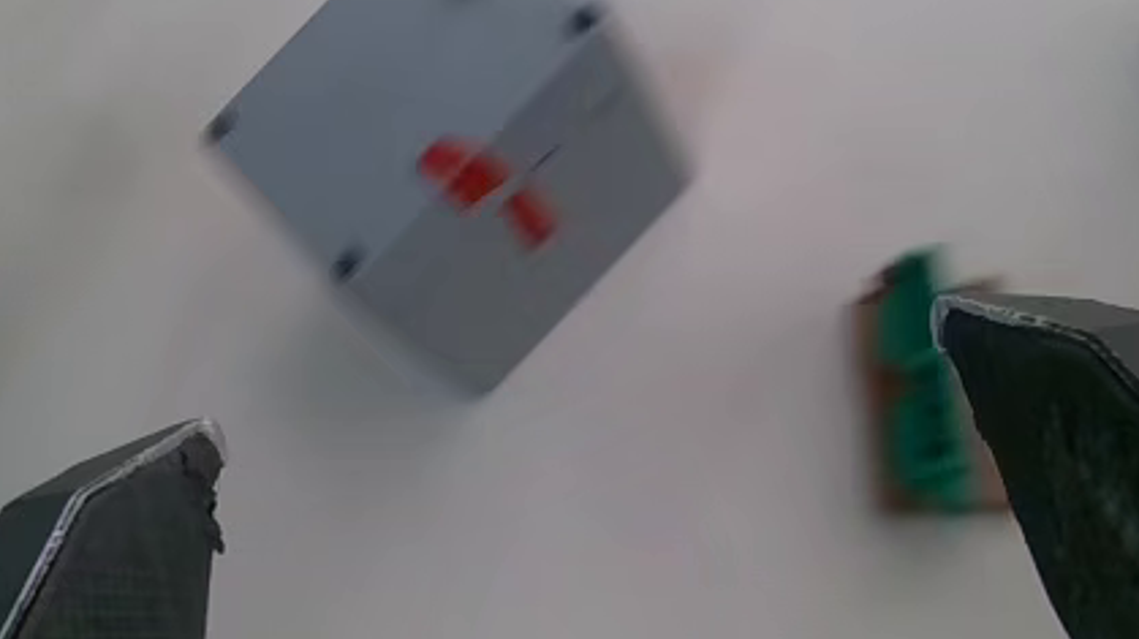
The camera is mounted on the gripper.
Question: Does the width of the grey box exceed 3.6 cm?
a) Yes
b) No
Answer: a

Question: please estimate depth for the grey box
a) 39.5 cm
b) 21.1 cm
Answer: b

